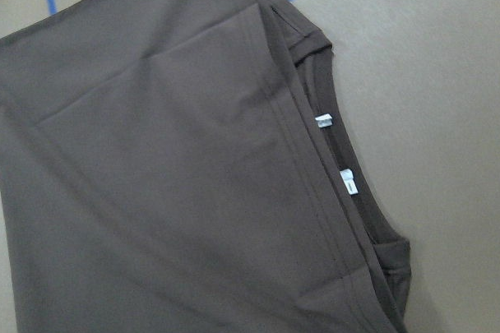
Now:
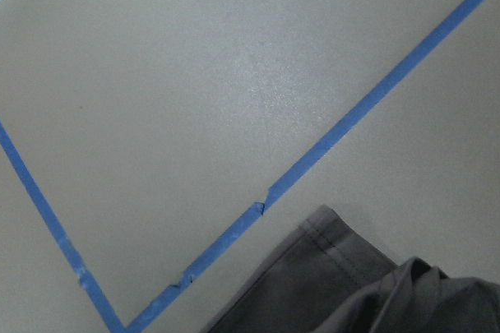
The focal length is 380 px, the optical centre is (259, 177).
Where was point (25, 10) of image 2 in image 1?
out of view
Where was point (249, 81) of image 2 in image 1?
out of view
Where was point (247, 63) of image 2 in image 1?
out of view
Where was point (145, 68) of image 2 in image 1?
out of view
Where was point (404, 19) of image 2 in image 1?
out of view
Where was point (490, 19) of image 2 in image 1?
out of view
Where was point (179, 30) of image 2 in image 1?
out of view
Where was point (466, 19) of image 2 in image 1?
out of view
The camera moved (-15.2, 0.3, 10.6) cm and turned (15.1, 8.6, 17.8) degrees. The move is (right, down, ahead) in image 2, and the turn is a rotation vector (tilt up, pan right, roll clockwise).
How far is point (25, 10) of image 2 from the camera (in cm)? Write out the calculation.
In image 1: out of view, so can't triangulate
Depth by eye ≈ 41.0 cm
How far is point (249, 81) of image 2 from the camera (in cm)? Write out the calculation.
In image 1: out of view, so can't triangulate
Depth by eye ≈ 29.4 cm
